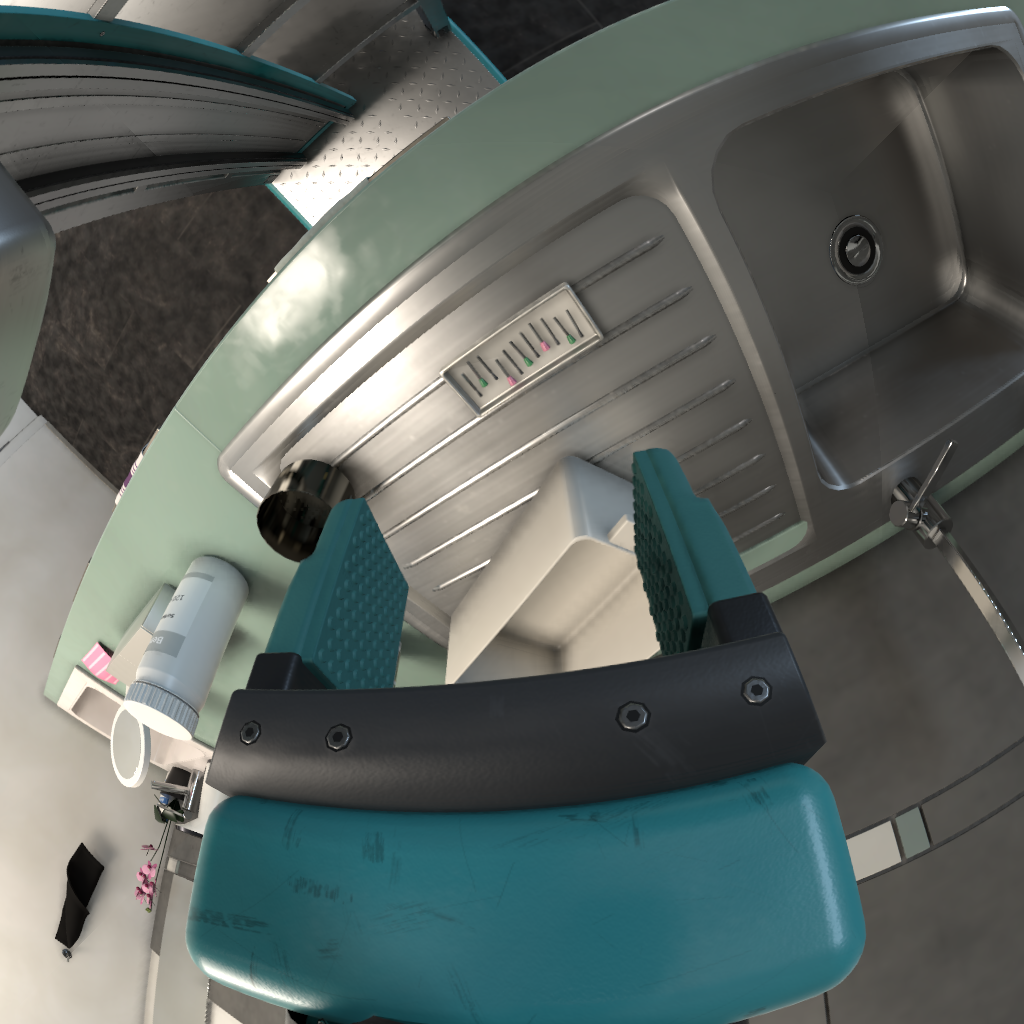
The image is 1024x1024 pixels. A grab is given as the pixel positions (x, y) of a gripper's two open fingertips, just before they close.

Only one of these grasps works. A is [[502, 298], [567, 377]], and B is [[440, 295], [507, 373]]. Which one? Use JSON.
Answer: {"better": "A", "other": "finger_hits_object"}

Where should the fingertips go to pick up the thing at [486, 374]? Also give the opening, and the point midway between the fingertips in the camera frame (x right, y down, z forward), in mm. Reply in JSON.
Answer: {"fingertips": [[490, 312], [547, 385]], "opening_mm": 72, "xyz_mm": [6, -119, 333]}

